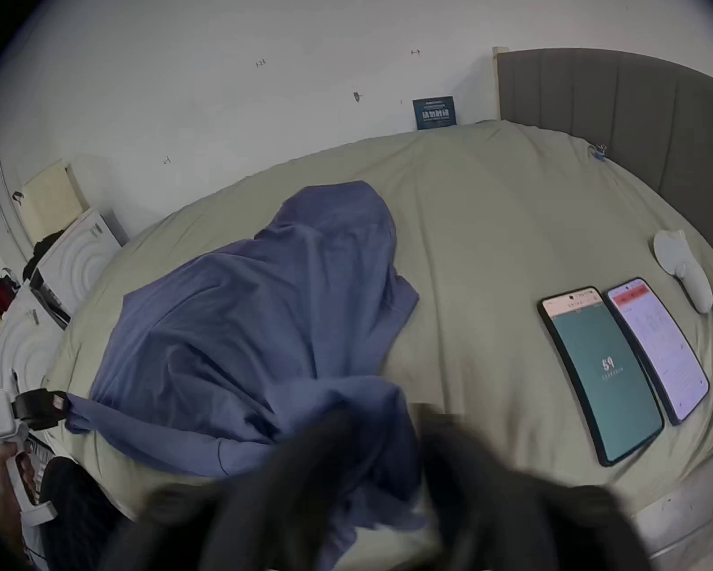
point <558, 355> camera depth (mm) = 160
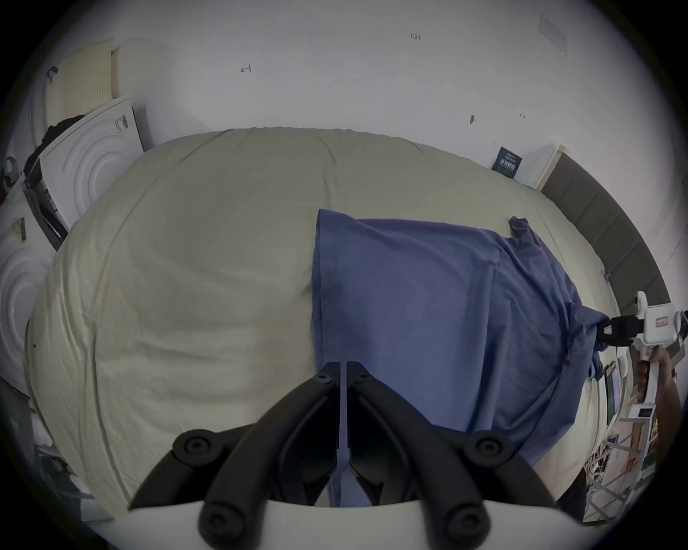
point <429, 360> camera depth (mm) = 186
